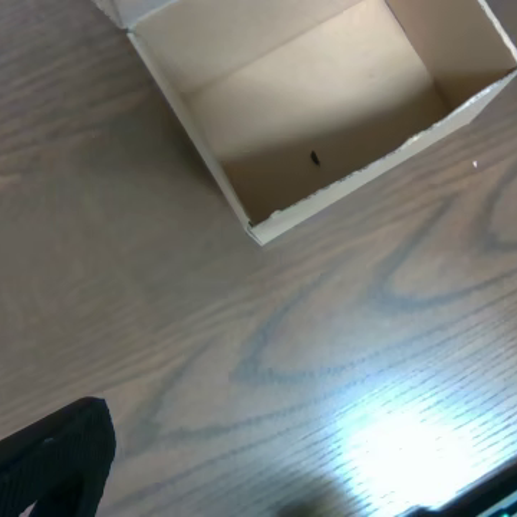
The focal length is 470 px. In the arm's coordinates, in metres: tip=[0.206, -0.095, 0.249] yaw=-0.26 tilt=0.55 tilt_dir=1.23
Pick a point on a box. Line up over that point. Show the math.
Box: pixel (315, 86)
Where the gripper would land: (304, 336)
Error right in the picture ≈ 0.006 m
Error up in the picture ≈ 0.196 m
Picture right, in the arm's axes = (cos(yaw), sin(yaw)) = (cos(-0.26), sin(-0.26)) = (0.966, -0.257)
Picture up, in the arm's axes = (-sin(yaw), cos(yaw)) = (0.257, 0.966)
Move = error right × picture right + error up × picture up = 0.006 × (0.966, -0.257) + 0.196 × (0.257, 0.966) = (0.056, 0.188) m
Goal = tip + move = (0.206, -0.095) + (0.056, 0.188) = (0.262, 0.093) m
Distance to move = √(0.056² + 0.188²) = 0.196 m
Lined up already (within 0.02 m)? 0.196 ≥ 0.02, so no
